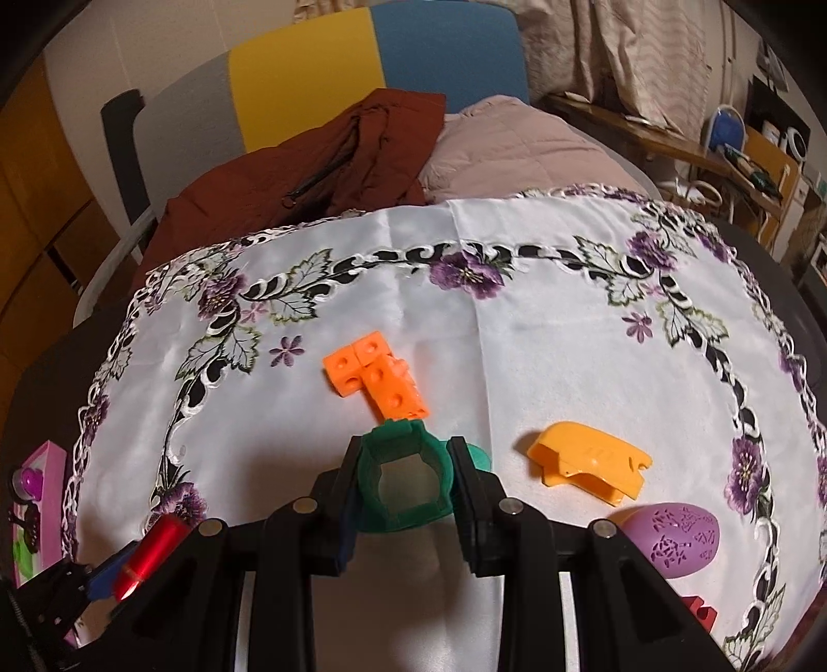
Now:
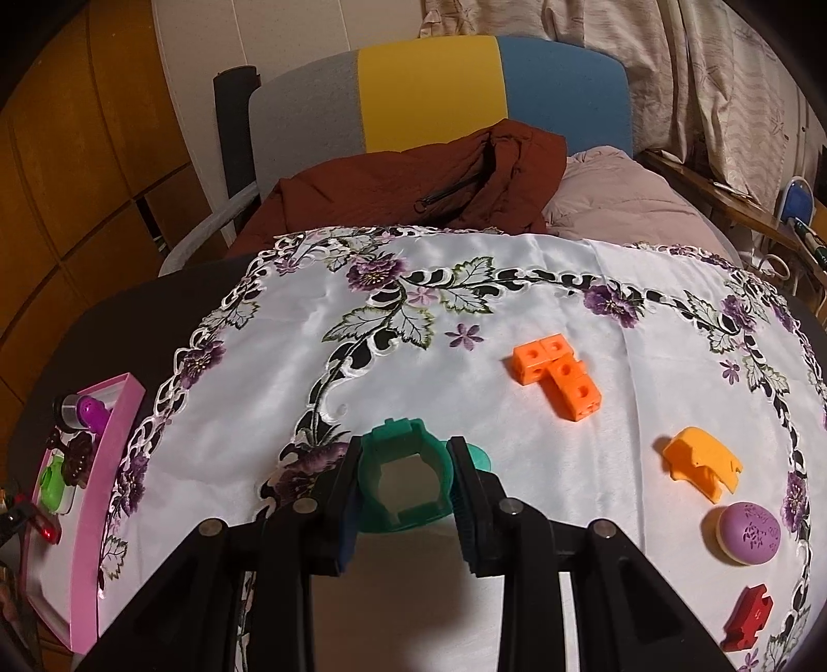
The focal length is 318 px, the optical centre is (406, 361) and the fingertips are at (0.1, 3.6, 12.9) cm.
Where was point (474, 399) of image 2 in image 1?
[292, 422]
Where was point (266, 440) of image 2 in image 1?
[143, 486]
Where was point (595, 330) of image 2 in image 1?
[441, 309]
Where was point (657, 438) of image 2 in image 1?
[522, 434]
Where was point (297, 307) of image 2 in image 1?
[157, 348]
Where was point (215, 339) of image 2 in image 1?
[103, 394]
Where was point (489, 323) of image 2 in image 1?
[312, 330]
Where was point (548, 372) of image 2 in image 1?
[362, 380]
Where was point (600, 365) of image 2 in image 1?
[444, 353]
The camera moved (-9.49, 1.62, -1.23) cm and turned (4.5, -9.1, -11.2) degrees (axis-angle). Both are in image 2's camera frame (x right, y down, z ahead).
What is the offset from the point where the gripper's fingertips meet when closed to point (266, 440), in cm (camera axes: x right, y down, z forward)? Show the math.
Same point in image 1: (143, 486)
Lens distortion: too large to triangulate
Depth by eye ≈ 20.5 cm
Right of the camera ≈ -9.9 cm
Down from the camera ≈ 5.6 cm
Offset = (right, down, depth) - fingertips = (-9.9, 5.6, 20.5) - (0.1, 3.6, 12.9) = (-10.0, 2.0, 7.6) cm
Between the fingers? no
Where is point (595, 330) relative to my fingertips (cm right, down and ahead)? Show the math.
Same point in image 1: (441, 309)
Lens distortion: too large to triangulate
Depth by eye ≈ 23.3 cm
Right of the camera ≈ 16.0 cm
Down from the camera ≈ -2.6 cm
Offset = (right, down, depth) - fingertips = (16.0, -2.6, 23.3) - (0.1, 3.6, 12.9) = (15.9, -6.2, 10.4) cm
Between the fingers? no
